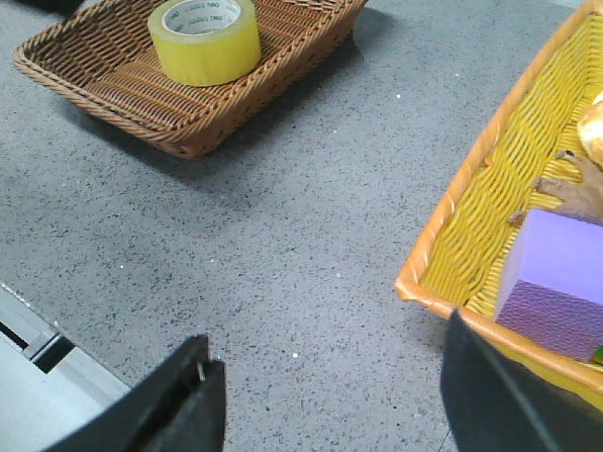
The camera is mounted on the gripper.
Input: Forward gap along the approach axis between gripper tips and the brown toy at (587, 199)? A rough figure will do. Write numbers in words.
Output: Ten inches.
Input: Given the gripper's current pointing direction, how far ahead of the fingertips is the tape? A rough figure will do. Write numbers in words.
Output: Seventeen inches.
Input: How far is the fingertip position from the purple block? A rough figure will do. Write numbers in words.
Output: Eight inches.
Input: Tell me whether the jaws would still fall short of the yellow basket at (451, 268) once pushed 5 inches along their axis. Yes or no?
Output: Yes.
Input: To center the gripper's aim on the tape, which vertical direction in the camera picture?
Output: Up.
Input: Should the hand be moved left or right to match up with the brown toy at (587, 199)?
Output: Right.
